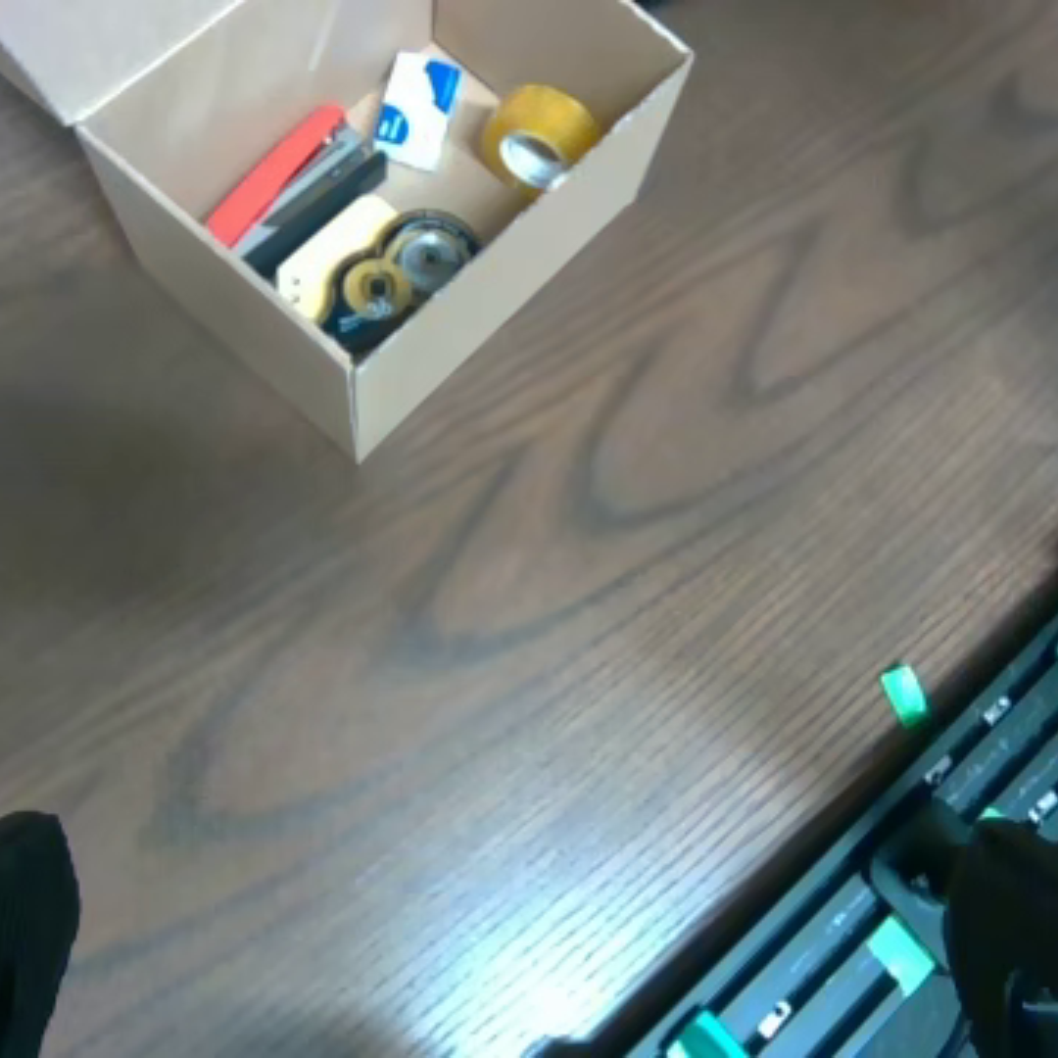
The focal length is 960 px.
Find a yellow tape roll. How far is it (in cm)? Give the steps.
Location: (545, 130)
Endpoints: (500, 172), (575, 97)
Apparent size = sqrt((575 - 500)**2 + (172 - 97)**2) = 106 px
Physical size ~ 4.6 cm
Depth = focal length * physical size / apparent size = 960 * 4.6 / 106 = 41.7 cm
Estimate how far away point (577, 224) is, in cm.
41.2
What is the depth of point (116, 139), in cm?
35.4
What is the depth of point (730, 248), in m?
0.47
